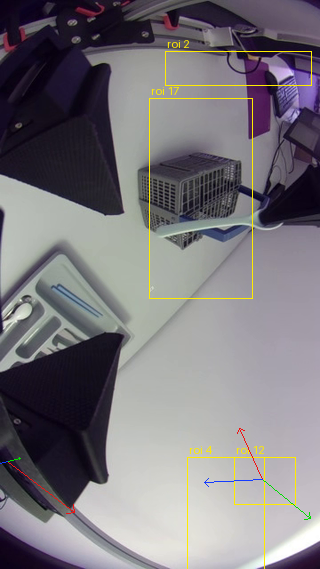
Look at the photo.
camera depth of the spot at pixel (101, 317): 50.6 centimetres
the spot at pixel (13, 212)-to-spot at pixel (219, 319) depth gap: 58.5 centimetres
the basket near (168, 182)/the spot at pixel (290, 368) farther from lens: the spot at pixel (290, 368)
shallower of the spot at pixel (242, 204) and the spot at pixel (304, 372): the spot at pixel (304, 372)
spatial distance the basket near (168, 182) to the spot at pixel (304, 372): 80.7 centimetres
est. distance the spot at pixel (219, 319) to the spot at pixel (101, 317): 49.4 centimetres
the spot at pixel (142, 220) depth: 44.8 centimetres
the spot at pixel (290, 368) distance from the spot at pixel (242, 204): 71.7 centimetres
